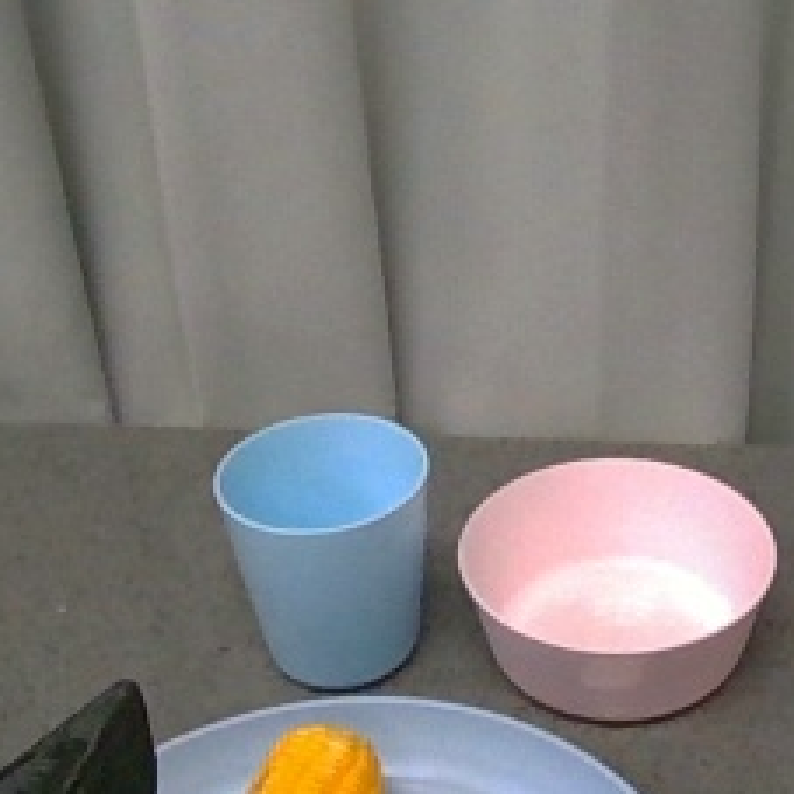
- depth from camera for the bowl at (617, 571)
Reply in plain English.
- The range from the camera to the bowl at (617, 571) is 580 millimeters.
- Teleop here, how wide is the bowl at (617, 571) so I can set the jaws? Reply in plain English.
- To fit around the bowl at (617, 571), the fingers should spread 114 millimeters.
